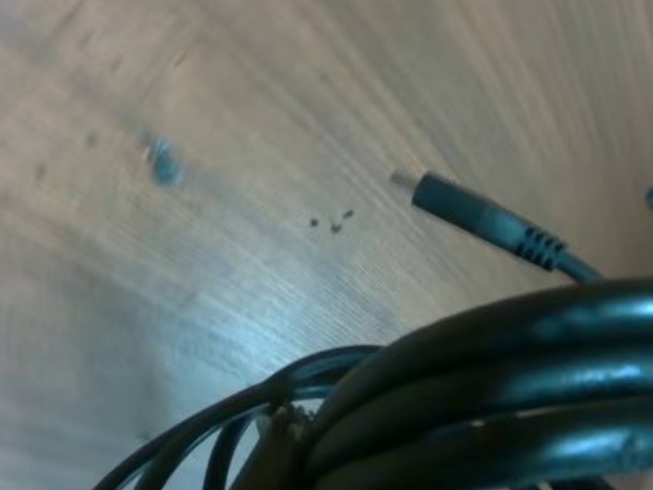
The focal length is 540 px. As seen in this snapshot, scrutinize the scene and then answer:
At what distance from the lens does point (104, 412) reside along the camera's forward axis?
0.232 metres

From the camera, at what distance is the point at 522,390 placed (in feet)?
0.209

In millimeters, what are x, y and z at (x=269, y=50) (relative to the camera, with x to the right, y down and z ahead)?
(-25, -85, 235)

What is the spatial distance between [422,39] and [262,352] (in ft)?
0.610

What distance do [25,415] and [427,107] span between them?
0.247 m

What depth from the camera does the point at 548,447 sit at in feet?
0.198

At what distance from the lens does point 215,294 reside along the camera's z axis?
0.251 m

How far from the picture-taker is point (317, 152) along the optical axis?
26.6 cm

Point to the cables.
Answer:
[587, 359]

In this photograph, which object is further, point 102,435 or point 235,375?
point 235,375

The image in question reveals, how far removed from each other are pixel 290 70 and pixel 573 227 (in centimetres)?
31.1

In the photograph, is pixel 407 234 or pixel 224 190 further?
pixel 407 234

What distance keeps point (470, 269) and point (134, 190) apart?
0.792ft

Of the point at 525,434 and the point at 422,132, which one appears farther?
the point at 422,132

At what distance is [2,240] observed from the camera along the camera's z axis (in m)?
0.189

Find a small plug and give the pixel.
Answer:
(455, 202)

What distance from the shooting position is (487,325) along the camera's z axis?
0.221 feet

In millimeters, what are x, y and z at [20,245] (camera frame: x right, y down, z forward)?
(-111, 0, 194)

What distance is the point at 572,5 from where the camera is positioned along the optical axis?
14.41 inches
